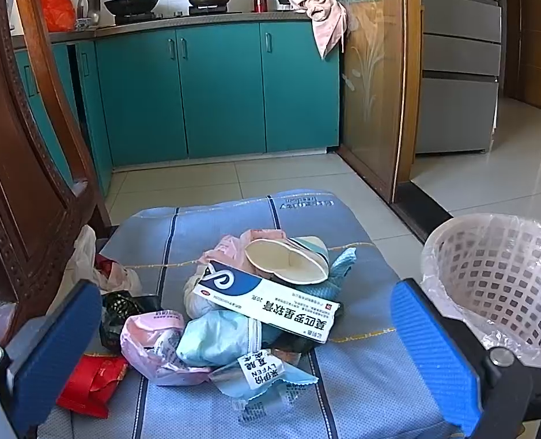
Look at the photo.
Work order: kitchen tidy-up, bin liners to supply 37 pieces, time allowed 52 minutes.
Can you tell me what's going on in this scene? A gripper with blue pads is positioned around a heap of used wrappers and packaging on a blue cloth surface. A white bin with a plastic liner stands to the right, and a tiled kitchen area can be seen behind.
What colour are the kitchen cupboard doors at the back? Teal green
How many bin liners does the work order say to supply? The work order says to supply 37 pieces.
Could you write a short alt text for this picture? A pile of crumpled wrappers and packaging lies on a blue cloth surface, with a robot gripper reaching in from both sides.
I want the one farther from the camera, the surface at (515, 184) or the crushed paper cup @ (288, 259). the surface at (515, 184)
